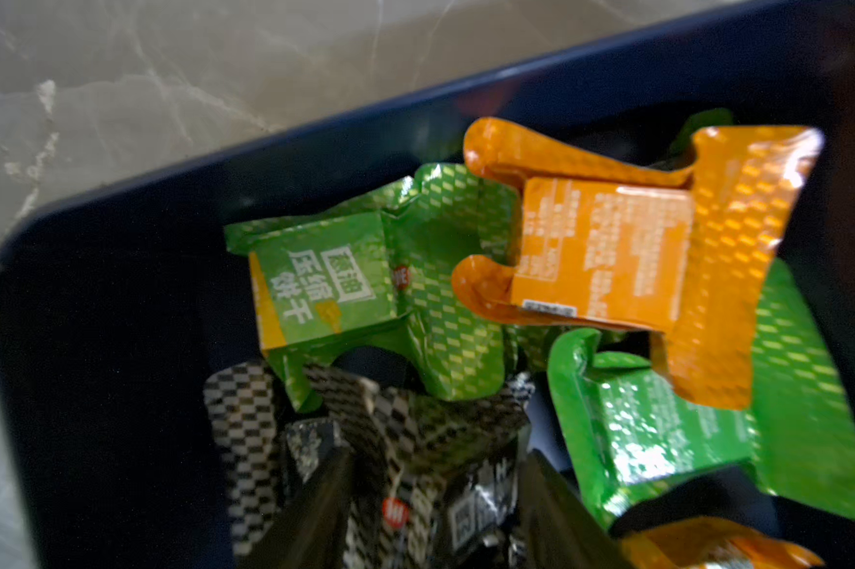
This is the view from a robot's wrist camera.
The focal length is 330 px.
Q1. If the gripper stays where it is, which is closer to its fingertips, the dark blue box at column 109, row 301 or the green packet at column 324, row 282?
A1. The green packet

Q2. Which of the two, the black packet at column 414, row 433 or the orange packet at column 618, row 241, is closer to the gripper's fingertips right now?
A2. The black packet

